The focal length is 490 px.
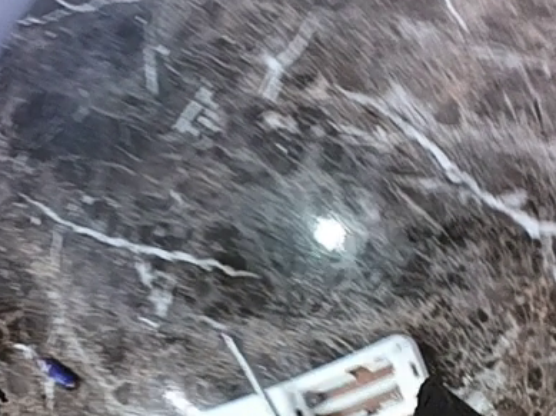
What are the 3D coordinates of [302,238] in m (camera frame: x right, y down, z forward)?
(0.013, 0.017, 0.271)

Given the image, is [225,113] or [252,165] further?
[225,113]

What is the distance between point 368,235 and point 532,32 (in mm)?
147

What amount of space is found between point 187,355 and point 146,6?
0.322 meters

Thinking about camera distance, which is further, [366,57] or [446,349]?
[366,57]

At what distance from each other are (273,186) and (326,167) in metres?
0.034

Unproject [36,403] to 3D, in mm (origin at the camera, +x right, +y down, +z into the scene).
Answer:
(-180, 156, 326)

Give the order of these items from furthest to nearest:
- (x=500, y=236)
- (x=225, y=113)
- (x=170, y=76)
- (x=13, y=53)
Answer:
(x=13, y=53)
(x=170, y=76)
(x=225, y=113)
(x=500, y=236)

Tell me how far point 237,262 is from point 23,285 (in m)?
0.217

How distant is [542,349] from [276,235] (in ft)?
0.510

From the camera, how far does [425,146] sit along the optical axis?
253 millimetres

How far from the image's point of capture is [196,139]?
0.335m

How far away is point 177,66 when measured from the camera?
370 millimetres

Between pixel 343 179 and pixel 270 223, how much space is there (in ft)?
0.162

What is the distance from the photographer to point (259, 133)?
309mm

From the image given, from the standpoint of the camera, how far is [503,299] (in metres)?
0.210

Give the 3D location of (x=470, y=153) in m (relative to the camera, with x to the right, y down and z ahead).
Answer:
(0.100, -0.026, 0.239)

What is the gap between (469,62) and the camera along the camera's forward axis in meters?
0.253

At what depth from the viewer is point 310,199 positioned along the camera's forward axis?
0.277 meters

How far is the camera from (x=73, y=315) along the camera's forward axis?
0.337 metres

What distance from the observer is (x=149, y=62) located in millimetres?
392

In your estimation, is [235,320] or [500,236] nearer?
[500,236]

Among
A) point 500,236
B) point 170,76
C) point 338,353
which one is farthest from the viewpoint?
point 170,76
